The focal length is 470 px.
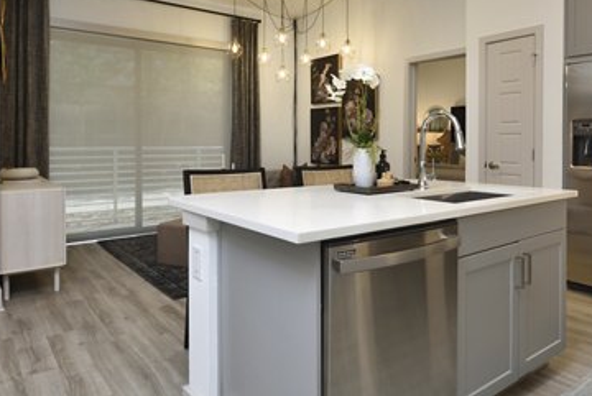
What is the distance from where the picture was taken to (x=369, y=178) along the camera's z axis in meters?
2.29

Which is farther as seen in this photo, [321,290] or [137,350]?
[137,350]

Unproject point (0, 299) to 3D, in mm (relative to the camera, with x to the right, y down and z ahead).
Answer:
(-1996, 680, 3543)

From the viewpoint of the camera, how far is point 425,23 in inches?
201

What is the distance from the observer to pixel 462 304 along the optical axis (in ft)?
6.00

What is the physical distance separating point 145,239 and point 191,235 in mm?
4095

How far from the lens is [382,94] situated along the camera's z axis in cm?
573

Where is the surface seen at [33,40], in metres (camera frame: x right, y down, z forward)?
(-2.70, -1.65, 5.11)

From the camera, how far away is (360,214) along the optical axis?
1.61 metres

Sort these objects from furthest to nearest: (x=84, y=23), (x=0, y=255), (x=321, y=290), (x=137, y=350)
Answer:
(x=84, y=23) → (x=0, y=255) → (x=137, y=350) → (x=321, y=290)

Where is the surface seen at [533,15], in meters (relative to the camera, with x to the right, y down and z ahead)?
(2.00, -1.53, 3.71)

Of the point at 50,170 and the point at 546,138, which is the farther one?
the point at 50,170

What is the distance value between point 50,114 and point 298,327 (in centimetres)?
495

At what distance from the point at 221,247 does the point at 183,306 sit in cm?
184

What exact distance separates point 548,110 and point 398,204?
258cm

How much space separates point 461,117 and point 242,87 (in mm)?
2938

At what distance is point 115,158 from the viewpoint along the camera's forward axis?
5918 millimetres

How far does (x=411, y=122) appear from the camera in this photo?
18.0 feet

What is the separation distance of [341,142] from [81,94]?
3.15m

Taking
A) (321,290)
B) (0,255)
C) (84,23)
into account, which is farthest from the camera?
(84,23)

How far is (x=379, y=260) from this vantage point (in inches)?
57.9

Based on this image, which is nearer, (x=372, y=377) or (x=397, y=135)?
(x=372, y=377)

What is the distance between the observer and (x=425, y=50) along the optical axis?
511 centimetres
